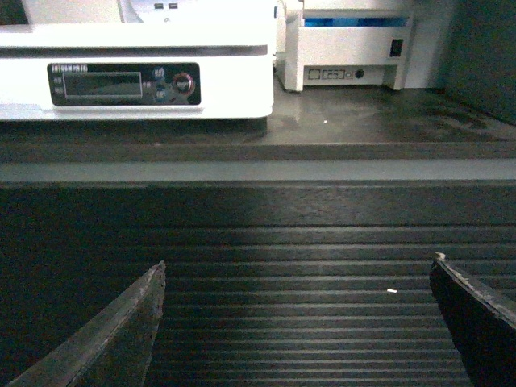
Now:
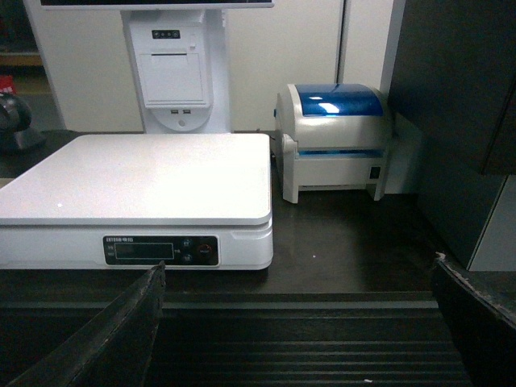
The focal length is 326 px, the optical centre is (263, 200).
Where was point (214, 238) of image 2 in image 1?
[195, 65]
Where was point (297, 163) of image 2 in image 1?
[302, 32]
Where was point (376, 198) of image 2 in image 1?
[396, 87]
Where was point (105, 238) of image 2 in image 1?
[50, 66]
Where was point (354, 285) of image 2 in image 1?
[378, 139]
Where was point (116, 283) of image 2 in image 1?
[70, 139]
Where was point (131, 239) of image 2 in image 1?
[85, 67]
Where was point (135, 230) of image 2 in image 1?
[89, 55]
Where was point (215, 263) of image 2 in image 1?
[197, 101]
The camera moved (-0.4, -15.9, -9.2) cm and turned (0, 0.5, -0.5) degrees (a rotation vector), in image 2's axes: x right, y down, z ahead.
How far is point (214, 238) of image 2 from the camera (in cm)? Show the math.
In image 1: (195, 65)
Lens distortion: small
With the camera's turn undone = (195, 65) rotated by (0, -0.5, 0.5) degrees = (193, 64)
Shift in y = 64 - 238 = -174 px
Pixels from centre = 64 - 200 = -136 px
Depth = (focal length × move down - pixels from centre × move ahead) / shift = (326 × (-15.9) - (-136) × (-9.2)) / (-174) = (-5183.4 - 1251.2) / (-174) = -6434.6 / (-174) = 37.0 cm
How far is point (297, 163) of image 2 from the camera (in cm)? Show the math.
In image 1: (302, 32)
Lens distortion: small
With the camera's turn undone = (302, 32) rotated by (0, -0.5, 0.5) degrees = (301, 33)
Shift in y = 33 - 163 = -130 px
Pixels from centre = 33 - 200 = -167 px
Depth = (focal length × move down - pixels from centre × move ahead) / shift = (326 × (-15.9) - (-167) × (-9.2)) / (-130) = (-5183.4 - 1536.4) / (-130) = -6719.8 / (-130) = 51.7 cm
